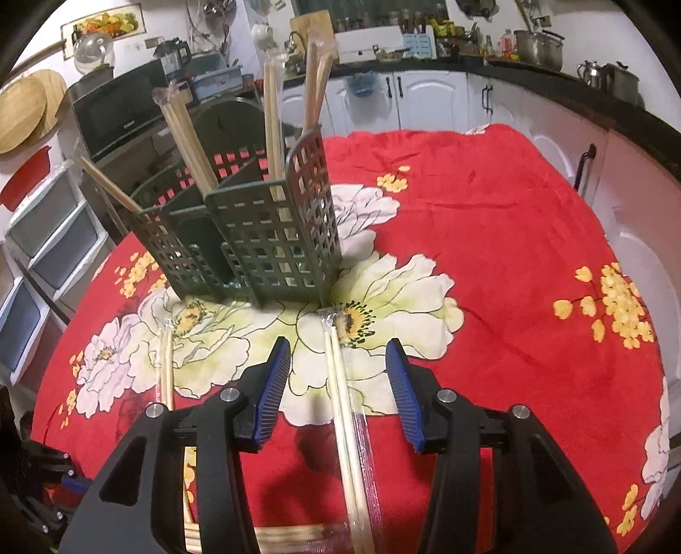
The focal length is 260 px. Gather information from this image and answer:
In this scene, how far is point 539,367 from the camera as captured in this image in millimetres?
124

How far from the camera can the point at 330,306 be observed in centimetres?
20.0

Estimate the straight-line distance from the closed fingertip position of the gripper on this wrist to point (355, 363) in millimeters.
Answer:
38

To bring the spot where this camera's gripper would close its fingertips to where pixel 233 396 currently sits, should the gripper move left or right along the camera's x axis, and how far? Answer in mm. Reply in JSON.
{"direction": "left", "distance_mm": 35}

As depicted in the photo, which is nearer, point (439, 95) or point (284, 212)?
point (284, 212)

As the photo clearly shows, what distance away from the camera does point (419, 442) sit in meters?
0.06

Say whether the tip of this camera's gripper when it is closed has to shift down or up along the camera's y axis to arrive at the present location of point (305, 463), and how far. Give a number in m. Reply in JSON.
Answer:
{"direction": "down", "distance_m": 0.069}

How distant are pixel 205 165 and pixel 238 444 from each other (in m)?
0.22

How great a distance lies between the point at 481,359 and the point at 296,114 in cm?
170.3

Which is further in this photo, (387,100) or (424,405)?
(387,100)

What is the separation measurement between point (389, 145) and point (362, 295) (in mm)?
335

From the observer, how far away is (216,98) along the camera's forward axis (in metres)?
1.04

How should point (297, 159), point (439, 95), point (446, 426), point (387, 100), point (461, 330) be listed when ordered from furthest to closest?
point (387, 100)
point (439, 95)
point (461, 330)
point (297, 159)
point (446, 426)

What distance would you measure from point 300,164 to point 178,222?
0.11 metres

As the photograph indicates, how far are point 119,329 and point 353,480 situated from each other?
0.30m

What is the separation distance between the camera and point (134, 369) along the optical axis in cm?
18.6

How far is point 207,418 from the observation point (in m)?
0.06

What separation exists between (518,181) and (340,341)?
11.54 inches

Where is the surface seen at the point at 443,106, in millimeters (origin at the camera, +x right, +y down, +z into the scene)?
(584, -965, 1126)

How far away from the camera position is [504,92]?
545 mm

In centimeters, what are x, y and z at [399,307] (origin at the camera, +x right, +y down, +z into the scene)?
(4.3, 1.9, 18.4)

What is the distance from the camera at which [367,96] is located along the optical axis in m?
1.17

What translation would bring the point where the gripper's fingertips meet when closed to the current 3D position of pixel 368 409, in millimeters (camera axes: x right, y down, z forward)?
(17, 39, 11)

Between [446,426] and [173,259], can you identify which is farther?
[173,259]

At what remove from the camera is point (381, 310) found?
0.610ft

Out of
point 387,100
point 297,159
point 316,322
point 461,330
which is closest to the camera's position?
point 297,159

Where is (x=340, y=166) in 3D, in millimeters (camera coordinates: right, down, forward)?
(3, -175, 376)
